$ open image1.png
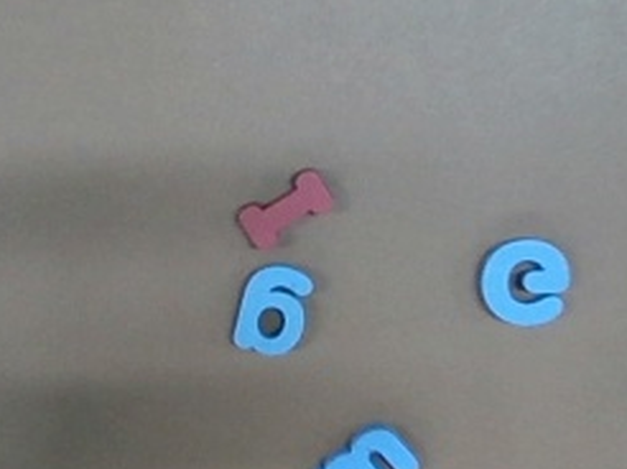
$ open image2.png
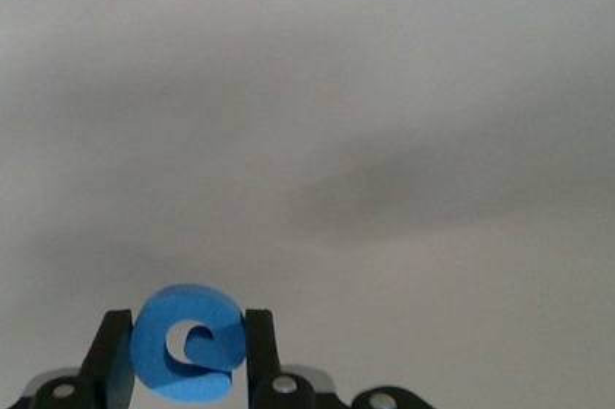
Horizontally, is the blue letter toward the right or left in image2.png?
left
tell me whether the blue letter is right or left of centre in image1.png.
right
